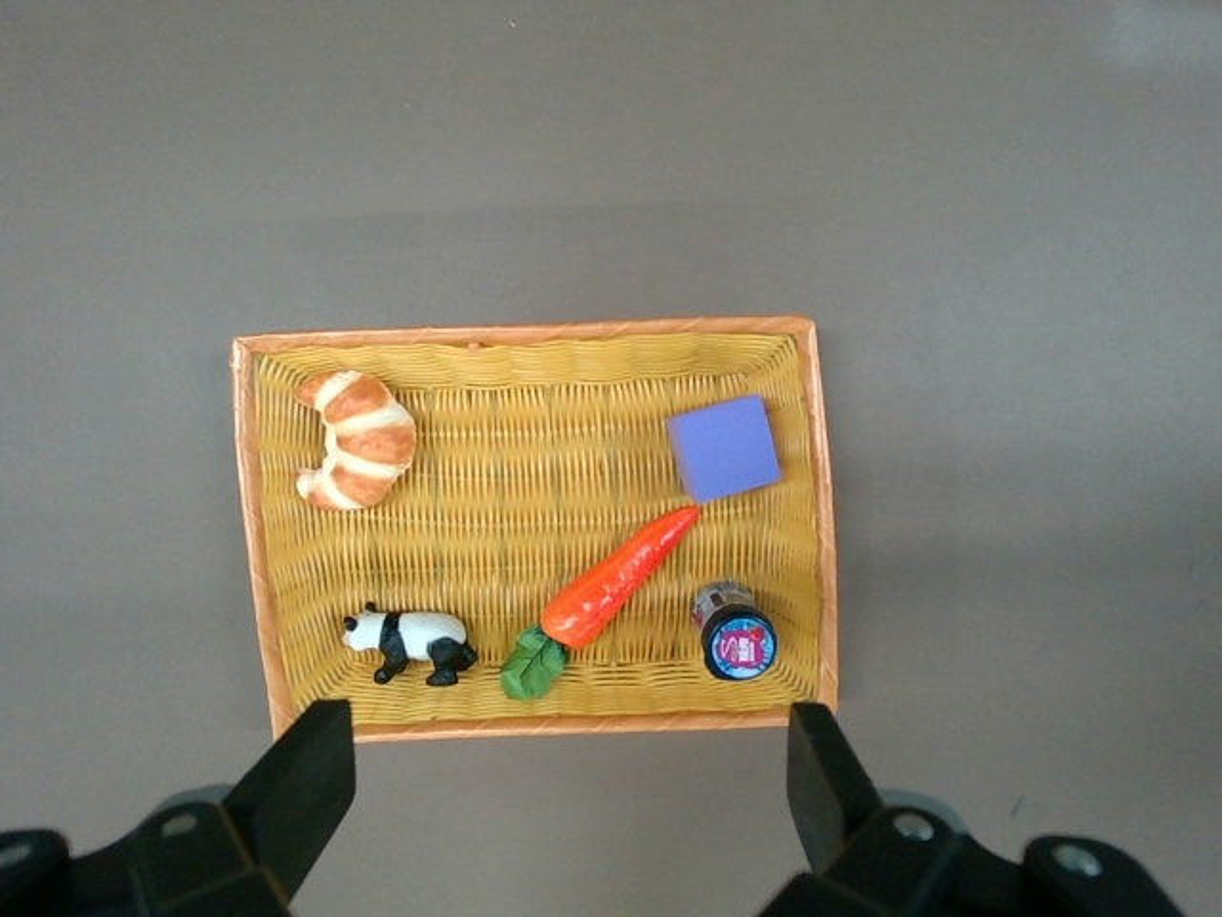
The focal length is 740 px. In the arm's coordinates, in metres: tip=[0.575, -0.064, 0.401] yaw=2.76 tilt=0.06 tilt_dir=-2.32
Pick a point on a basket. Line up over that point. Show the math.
Basket: pixel (545, 463)
Going straight down, the gripper lands at: (593, 532)
Offset right in the image ≈ -0.036 m
Offset up in the image ≈ 0.054 m
Image right, in the arm's axes = (cos(yaw), sin(yaw)) = (cos(2.76), sin(2.76)) = (-0.928, 0.372)
Image up, in the arm's axes = (-sin(yaw), cos(yaw)) = (-0.372, -0.928)
Move = offset right × image right + offset up × image up = -0.036 × (-0.928, 0.372) + 0.054 × (-0.372, -0.928) = (0.013, -0.064) m
New position = tip + move = (0.575, -0.064) + (0.013, -0.064) = (0.588, -0.128) m
Distance to move = √(0.013² + (-0.064)²) = 0.065 m
Lined up to begin with (within 0.02 m)? 0.065 ≥ 0.02, so no
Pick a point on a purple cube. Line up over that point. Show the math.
Purple cube: pixel (722, 447)
Going straight down, the gripper lands at: (593, 532)
Offset right in the image ≈ 0.089 m
Offset up in the image ≈ 0.063 m
Image right, in the arm's axes = (cos(yaw), sin(yaw)) = (cos(2.76), sin(2.76)) = (-0.928, 0.372)
Image up, in the arm's axes = (-sin(yaw), cos(yaw)) = (-0.372, -0.928)
Move = offset right × image right + offset up × image up = 0.089 × (-0.928, 0.372) + 0.063 × (-0.372, -0.928) = (-0.106, -0.025) m
New position = tip + move = (0.575, -0.064) + (-0.106, -0.025) = (0.469, -0.089) m
Distance to move = √((-0.106)² + (-0.025)²) = 0.109 m
Lined up to begin with (within 0.02 m)? 0.109 ≥ 0.02, so no
